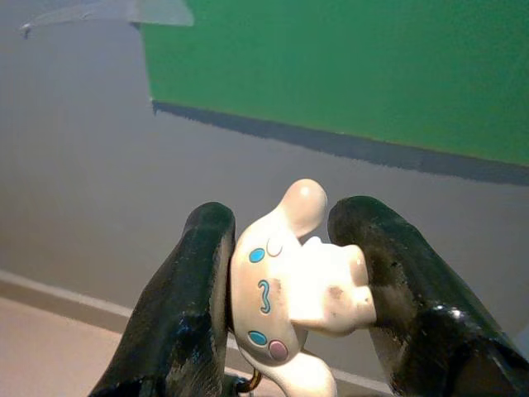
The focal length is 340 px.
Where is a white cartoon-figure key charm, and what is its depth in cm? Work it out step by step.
Position in the image: (293, 289)
Endpoints: (232, 305), (367, 277)
Span in pixels = √((367 − 232)² + (305 − 277)²) = 138 px
Actual span ≈ 3.1 cm
Distance from the camera = focal length × actual span ÷ span in pixels = 340 × 3.1 ÷ 138 = 7.6 cm
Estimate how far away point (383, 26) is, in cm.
30.5
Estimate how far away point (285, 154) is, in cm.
41.6
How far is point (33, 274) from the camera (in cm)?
82.5
